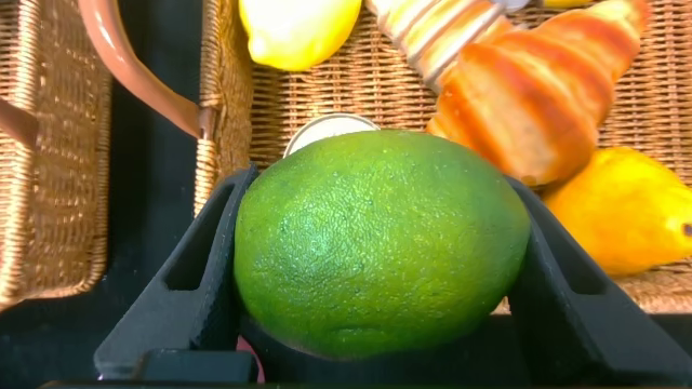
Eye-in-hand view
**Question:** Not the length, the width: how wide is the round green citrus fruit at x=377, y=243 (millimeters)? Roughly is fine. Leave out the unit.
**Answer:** 73

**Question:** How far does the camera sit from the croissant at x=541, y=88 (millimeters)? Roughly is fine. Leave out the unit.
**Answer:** 158

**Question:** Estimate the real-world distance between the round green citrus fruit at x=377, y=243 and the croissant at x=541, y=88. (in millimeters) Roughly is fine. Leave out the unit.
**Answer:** 131

